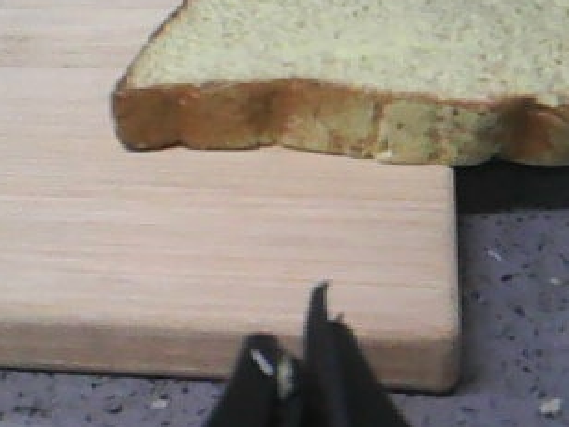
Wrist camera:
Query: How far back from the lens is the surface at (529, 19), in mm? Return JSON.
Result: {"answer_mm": 256}
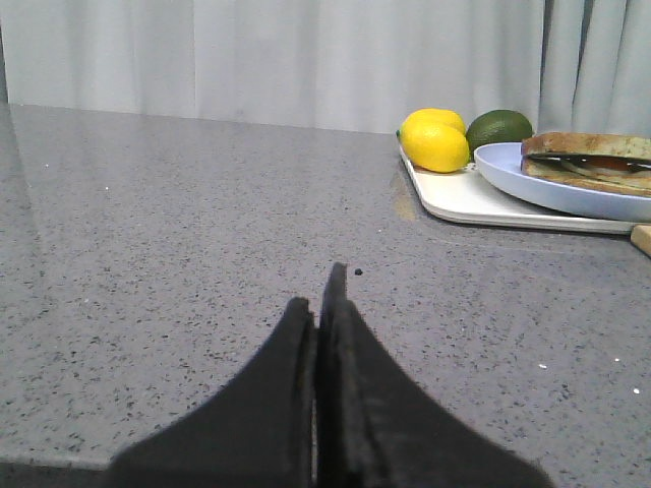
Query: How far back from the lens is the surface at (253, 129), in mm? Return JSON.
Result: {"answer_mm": 735}
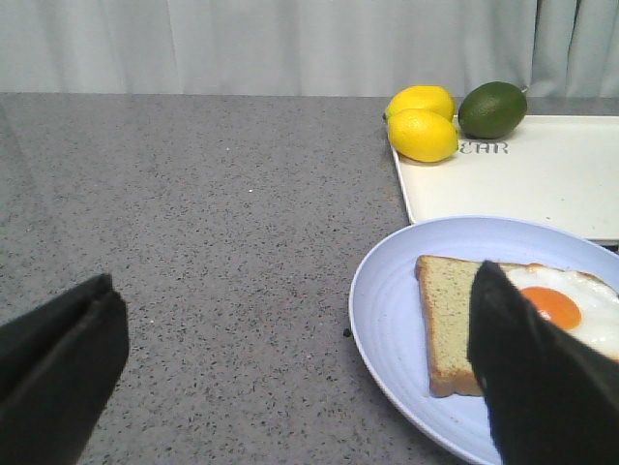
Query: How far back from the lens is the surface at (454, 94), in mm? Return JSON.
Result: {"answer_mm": 727}
